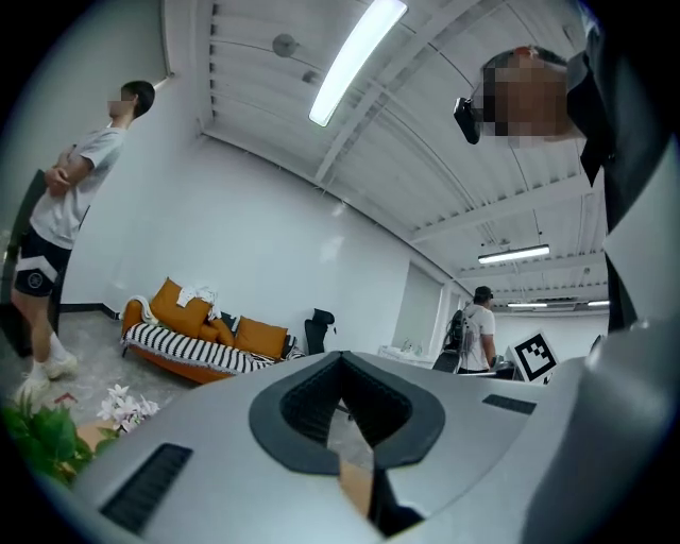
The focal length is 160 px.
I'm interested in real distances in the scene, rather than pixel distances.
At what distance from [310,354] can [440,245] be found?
294.8 cm

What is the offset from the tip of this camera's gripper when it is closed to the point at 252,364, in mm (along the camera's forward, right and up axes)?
(1083, -762, -746)

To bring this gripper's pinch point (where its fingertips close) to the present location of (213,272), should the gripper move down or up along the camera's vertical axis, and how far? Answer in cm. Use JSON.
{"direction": "up", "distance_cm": 6.5}

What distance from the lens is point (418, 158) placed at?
1471 millimetres

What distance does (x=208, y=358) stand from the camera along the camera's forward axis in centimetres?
97.1

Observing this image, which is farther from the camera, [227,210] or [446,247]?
[446,247]

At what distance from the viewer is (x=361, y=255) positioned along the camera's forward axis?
2421 millimetres

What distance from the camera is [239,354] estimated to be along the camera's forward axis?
126.5 centimetres

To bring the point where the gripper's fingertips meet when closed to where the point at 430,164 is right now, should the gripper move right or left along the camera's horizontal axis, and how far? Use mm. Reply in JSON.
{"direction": "right", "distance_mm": 1035}

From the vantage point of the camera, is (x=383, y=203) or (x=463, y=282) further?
(x=463, y=282)

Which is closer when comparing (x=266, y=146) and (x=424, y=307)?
(x=266, y=146)

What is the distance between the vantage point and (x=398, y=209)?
237.9 centimetres

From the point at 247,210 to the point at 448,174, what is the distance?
2455 millimetres

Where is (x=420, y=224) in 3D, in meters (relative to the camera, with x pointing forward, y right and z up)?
(2.512, 1.392, 0.838)

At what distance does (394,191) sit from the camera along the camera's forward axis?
6.756ft

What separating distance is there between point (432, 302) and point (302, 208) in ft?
10.557

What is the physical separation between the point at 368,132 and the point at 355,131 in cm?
13.9

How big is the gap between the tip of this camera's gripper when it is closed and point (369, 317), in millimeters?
2371

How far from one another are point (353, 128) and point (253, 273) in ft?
6.150

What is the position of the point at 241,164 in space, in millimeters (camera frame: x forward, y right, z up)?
(1729, -1311, 1484)

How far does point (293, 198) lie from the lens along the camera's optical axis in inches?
80.08

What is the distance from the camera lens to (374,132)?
1346mm

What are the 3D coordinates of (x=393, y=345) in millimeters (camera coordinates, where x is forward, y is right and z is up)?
(2556, 947, -1250)

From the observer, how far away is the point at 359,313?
7.513 ft

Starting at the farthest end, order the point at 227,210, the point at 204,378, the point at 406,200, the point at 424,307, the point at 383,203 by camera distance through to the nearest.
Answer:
the point at 424,307 > the point at 383,203 > the point at 406,200 > the point at 227,210 > the point at 204,378

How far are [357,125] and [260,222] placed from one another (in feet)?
5.105

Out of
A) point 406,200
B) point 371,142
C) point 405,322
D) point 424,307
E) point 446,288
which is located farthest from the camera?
point 446,288
